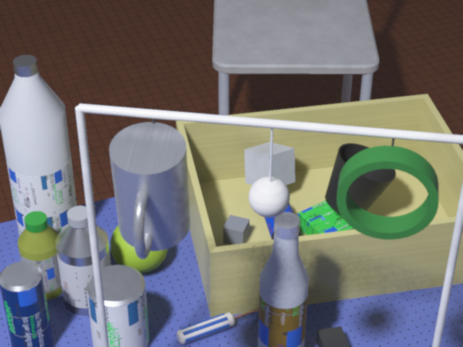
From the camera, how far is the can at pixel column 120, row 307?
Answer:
About 1.24 m.
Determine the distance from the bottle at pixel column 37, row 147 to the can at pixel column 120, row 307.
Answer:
About 0.25 m apart.
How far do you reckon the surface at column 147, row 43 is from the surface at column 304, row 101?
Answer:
approx 0.65 m
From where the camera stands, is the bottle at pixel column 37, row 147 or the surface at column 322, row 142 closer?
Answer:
The closer one is the bottle at pixel column 37, row 147.
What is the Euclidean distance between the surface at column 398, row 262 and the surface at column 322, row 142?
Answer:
Around 0.29 m.
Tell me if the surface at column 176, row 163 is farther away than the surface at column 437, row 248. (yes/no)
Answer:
no
